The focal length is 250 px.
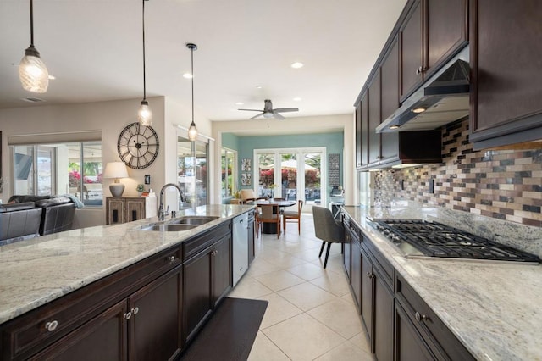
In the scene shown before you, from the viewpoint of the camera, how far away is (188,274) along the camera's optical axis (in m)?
1.82

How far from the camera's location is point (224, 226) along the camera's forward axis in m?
2.55

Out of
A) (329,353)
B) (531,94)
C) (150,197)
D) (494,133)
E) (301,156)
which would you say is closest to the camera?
(531,94)

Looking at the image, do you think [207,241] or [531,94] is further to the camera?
[207,241]

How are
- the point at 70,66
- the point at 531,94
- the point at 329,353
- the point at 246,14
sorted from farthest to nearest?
the point at 70,66, the point at 246,14, the point at 329,353, the point at 531,94

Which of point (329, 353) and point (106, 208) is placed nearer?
point (329, 353)

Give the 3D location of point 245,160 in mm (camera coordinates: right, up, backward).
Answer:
(-914, 704, -8930)

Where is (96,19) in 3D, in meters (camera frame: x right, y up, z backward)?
(-1.76, 1.61, -2.54)

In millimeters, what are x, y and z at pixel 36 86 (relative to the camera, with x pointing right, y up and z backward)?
(-1435, 574, -1547)

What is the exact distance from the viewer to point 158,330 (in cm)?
147

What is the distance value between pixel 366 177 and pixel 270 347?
3.88m

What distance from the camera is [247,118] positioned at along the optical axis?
6.71 metres

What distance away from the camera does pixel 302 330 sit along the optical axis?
2.15 metres

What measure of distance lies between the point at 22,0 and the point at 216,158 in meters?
4.93

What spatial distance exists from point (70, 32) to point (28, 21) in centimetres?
34

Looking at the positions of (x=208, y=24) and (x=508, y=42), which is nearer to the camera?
(x=508, y=42)

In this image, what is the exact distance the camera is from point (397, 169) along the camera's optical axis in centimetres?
310

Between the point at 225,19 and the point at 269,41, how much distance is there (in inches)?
24.4

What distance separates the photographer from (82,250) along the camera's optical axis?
4.44 feet

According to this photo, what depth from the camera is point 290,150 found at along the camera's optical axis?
8586 millimetres

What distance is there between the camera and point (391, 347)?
1.30m

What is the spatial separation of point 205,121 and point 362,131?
4404 millimetres

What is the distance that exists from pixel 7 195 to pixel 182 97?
15.5 ft
